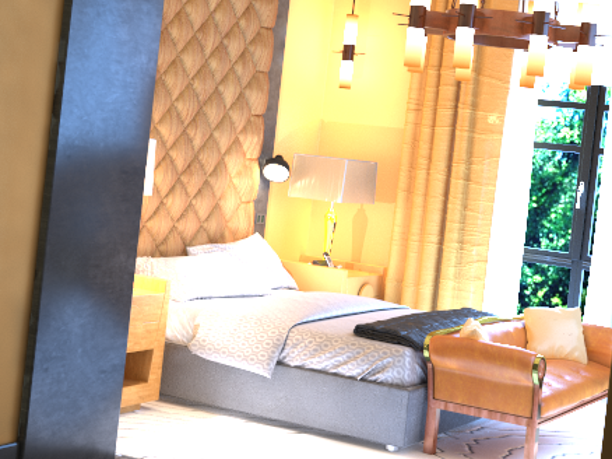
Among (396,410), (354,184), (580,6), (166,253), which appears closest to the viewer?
(396,410)

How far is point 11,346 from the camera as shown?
4.92 m

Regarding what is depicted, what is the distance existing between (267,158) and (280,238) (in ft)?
2.23

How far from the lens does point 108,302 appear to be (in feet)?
17.5

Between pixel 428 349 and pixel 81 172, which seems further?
pixel 428 349

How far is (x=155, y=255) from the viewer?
754 centimetres

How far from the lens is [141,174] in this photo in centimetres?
541

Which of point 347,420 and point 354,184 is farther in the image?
point 354,184

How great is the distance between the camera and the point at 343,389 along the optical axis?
20.7ft

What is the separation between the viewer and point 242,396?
6610mm

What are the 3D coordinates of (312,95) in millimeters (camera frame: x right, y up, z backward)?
(48, 978, -9056)

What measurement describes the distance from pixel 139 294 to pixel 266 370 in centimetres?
76

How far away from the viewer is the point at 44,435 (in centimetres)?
510

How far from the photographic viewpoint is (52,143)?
4.93 metres

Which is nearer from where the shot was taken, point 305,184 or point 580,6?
point 580,6

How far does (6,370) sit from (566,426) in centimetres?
364

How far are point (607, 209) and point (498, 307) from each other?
100cm

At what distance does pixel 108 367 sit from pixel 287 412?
1368mm

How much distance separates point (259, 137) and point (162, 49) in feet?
3.97

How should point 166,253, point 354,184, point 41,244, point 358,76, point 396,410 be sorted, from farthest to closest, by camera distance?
point 358,76, point 354,184, point 166,253, point 396,410, point 41,244

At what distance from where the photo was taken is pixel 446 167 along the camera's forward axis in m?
8.50

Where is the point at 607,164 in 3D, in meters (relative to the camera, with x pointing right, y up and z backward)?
(1.98, 0.43, -8.02)

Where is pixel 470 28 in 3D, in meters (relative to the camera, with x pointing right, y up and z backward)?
(0.81, 0.99, -6.04)
